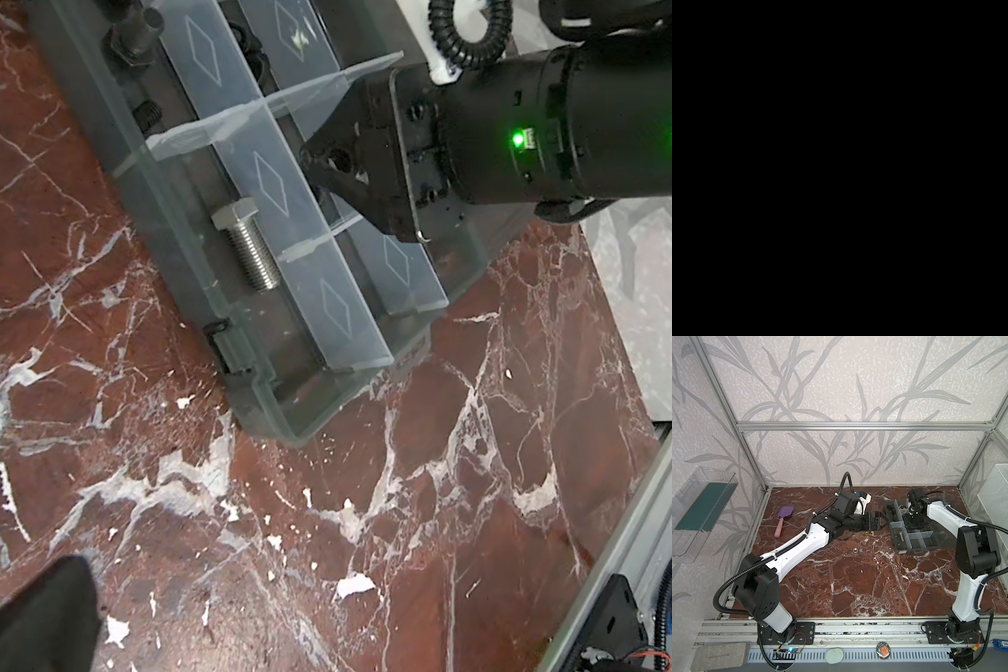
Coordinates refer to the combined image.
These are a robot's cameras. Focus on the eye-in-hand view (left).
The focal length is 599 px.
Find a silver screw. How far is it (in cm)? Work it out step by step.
Location: (245, 249)
Endpoints: (230, 204), (265, 290)
Apparent size = √((265 − 230)² + (290 − 204)²) = 93 px
Real size ≈ 4.9 cm
Depth = focal length × real size / apparent size = 599 × 4.9 / 93 = 31.6 cm
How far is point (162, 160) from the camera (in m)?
0.29
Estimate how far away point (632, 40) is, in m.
0.20
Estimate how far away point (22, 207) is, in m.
0.27
